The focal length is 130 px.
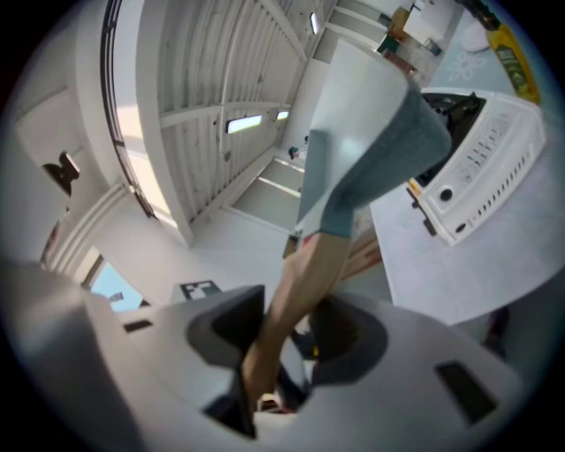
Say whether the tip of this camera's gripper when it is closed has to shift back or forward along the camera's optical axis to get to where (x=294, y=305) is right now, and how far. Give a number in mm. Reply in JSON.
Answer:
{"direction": "back", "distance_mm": 30}

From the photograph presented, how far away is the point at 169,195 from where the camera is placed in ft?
4.17

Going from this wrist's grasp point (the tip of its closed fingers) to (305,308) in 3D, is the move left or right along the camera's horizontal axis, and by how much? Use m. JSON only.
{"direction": "right", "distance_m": 0.019}

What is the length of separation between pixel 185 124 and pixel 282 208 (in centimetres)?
290.1

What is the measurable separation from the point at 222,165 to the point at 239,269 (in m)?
2.20

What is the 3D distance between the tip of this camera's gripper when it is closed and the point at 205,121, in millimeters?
2420

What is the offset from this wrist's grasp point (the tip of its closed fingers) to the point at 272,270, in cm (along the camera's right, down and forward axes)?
(-26.0, 88.8, 235.7)

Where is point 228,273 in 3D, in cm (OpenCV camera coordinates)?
(-104.2, 92.3, 218.4)

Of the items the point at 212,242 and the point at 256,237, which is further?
the point at 256,237

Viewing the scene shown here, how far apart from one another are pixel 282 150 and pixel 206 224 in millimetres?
4693

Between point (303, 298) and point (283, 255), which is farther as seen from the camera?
point (283, 255)

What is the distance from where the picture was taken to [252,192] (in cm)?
374.4

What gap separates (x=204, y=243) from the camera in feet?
7.63

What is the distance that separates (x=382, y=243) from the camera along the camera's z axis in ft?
1.15

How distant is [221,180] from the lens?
9.299ft

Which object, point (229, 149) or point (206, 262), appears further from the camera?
point (229, 149)

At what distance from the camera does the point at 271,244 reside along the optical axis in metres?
2.77

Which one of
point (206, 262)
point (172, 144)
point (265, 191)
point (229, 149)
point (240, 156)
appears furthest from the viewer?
point (265, 191)

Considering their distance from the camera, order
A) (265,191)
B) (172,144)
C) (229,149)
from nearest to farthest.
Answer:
(172,144) < (229,149) < (265,191)

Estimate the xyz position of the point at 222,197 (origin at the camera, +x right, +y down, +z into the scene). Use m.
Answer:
(-1.532, -0.599, 3.002)

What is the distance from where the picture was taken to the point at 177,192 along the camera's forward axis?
1.67 metres

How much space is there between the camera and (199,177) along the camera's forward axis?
202.5cm

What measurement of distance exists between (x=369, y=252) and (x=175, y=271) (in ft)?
10.01

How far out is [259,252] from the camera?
8.479 ft

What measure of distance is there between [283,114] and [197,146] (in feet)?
11.00

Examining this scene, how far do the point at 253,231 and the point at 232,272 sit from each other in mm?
961

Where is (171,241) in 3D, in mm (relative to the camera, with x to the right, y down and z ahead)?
(-2230, 380, 2098)
